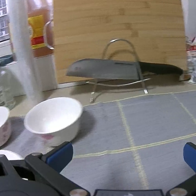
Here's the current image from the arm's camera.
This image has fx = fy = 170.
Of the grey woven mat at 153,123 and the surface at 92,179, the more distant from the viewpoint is the grey woven mat at 153,123.
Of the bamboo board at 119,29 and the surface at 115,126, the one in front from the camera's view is the surface at 115,126.
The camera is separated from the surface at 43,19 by 43 centimetres.
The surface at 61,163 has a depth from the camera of 11 centimetres.
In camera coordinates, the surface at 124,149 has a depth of 28 centimetres.
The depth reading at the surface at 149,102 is 39 centimetres.
